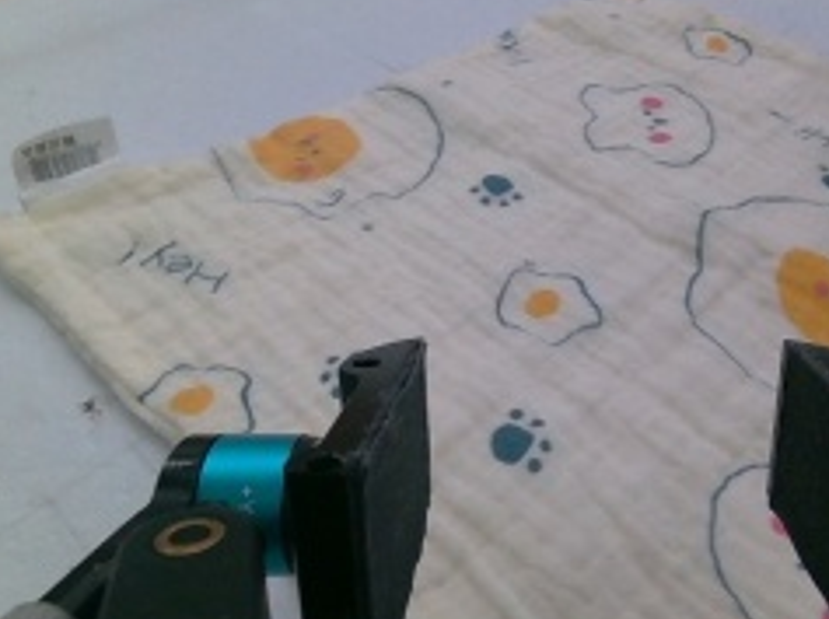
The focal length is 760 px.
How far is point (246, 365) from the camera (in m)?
0.191
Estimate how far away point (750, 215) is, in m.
0.243
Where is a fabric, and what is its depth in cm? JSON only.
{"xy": [634, 197], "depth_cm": 24.7}
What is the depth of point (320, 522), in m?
0.073
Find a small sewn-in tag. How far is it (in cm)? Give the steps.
Position in the image: (71, 148)
Edges: (15, 175), (114, 132)
Size in the image = √((114 - 15)² + (175 - 132)²) = 108 px
Real size ≈ 3.3 cm
Distance = focal length × real size / size in the image = 760 × 3.3 / 108 = 23.2 cm
